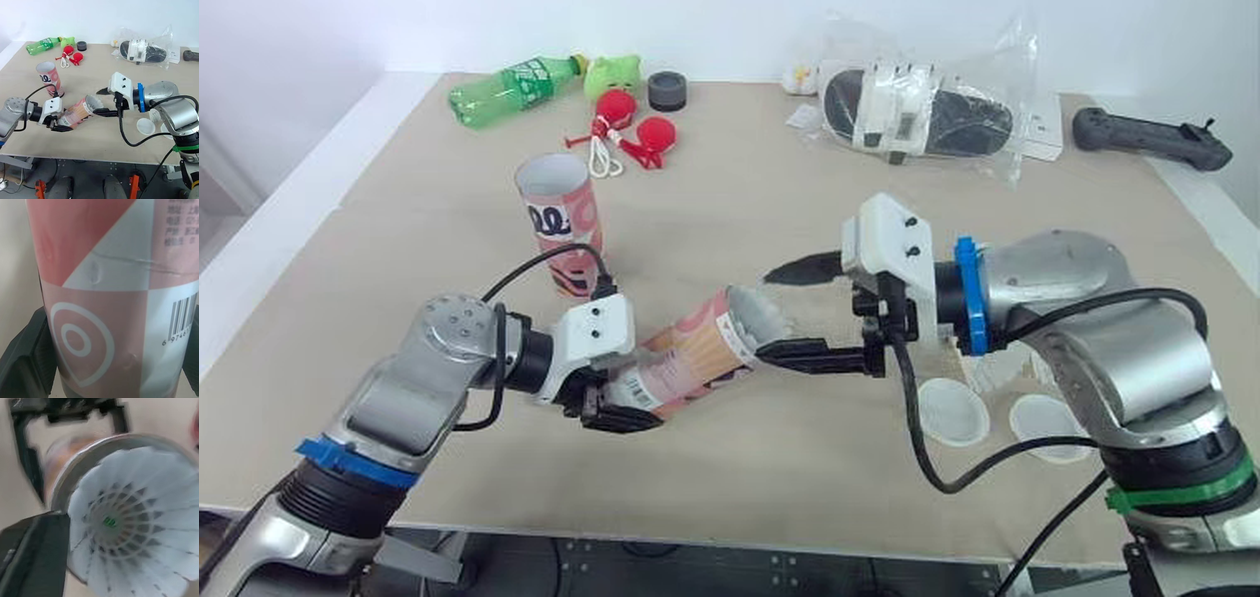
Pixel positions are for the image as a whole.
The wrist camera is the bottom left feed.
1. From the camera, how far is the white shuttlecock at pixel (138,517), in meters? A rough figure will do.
0.16 meters
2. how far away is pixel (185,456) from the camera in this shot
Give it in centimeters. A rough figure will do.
14 centimeters
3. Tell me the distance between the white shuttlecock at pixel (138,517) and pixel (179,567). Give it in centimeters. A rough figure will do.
3 centimeters
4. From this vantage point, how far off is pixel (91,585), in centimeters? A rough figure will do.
14 centimeters
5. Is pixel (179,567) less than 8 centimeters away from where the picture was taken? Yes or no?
No
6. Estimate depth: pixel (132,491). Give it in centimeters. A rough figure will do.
15 centimeters
